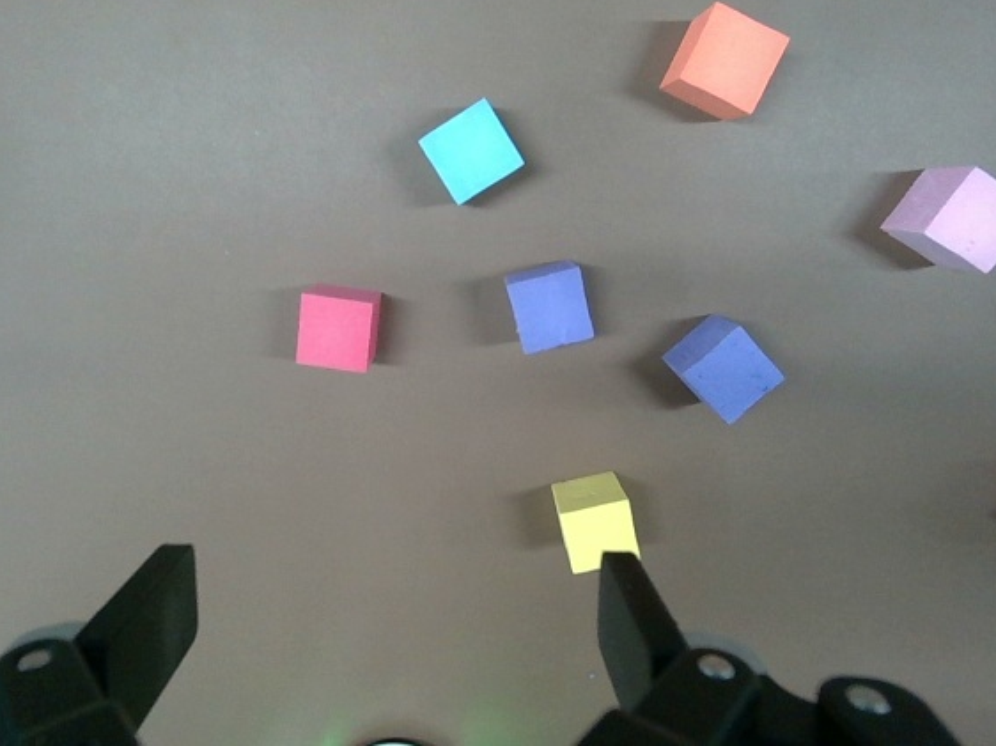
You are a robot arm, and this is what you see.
The side of the image the orange block near <729, 54> must move toward to reach the light blue block near <548, 295> is the left.
To place the purple block near <950, 215> at the orange block near <729, 54>, the robot would have to move it horizontally to the left in the image.
The light blue block near <548, 295> is the target; the vertical direction the yellow block near <596, 514> needs to travel in the image is up.
Taking the purple block near <950, 215> as reference, the yellow block near <596, 514> appears on the left side in the photo.
